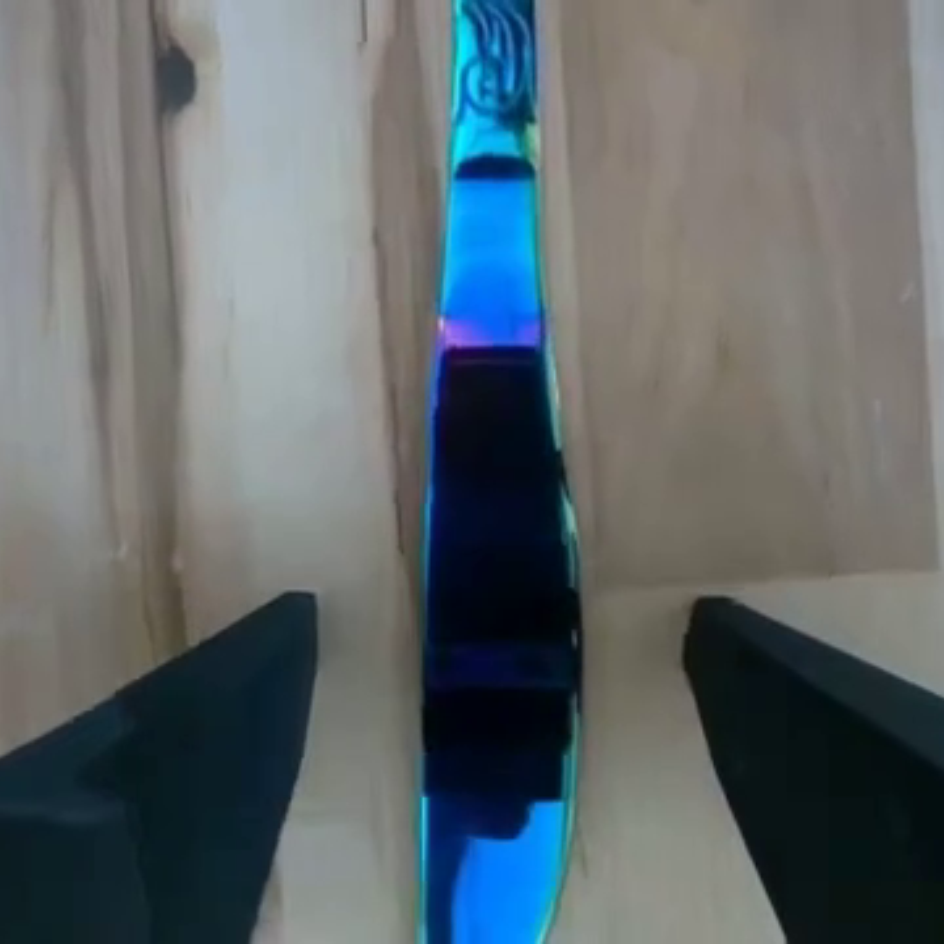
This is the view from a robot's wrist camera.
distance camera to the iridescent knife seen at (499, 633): 104 millimetres
